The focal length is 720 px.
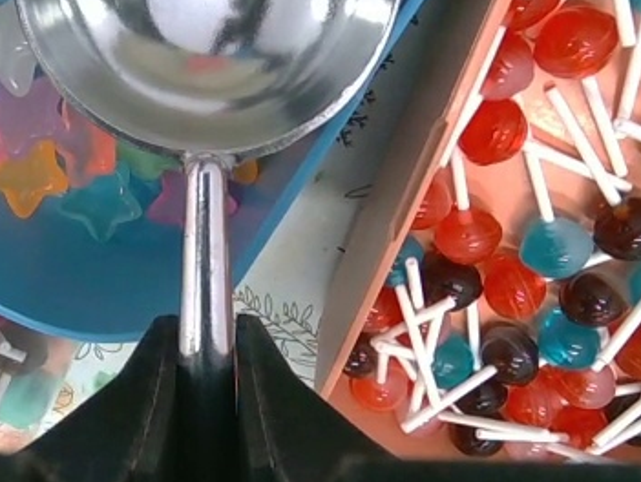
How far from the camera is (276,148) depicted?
0.433ft

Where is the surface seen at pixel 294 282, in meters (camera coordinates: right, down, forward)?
(-0.007, 0.011, 0.192)

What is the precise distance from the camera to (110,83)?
0.122m

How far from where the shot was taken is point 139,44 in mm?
122

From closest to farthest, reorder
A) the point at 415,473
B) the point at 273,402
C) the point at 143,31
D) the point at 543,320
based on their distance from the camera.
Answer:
the point at 415,473 → the point at 273,402 → the point at 143,31 → the point at 543,320

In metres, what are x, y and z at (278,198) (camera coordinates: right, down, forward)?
(-0.009, -0.008, 0.142)

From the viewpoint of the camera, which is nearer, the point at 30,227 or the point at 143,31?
the point at 143,31

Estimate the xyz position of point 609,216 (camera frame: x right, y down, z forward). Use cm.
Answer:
(6.1, -0.5, 16.2)

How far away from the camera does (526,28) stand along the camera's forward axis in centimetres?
14.4

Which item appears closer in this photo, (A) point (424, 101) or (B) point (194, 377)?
(B) point (194, 377)

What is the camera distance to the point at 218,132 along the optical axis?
128 millimetres

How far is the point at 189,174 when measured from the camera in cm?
12.9

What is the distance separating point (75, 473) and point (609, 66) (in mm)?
127

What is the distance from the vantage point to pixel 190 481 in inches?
4.24

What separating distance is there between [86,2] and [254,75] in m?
0.032

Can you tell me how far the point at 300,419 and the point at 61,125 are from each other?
102 mm

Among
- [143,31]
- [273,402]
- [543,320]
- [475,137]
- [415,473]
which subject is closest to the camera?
[415,473]

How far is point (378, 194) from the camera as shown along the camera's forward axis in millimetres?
160

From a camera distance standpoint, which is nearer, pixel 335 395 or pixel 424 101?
pixel 424 101

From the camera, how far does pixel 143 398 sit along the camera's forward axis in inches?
3.77

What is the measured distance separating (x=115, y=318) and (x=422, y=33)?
0.091 m

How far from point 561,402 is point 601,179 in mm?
65

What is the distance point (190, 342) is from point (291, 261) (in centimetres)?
7.4
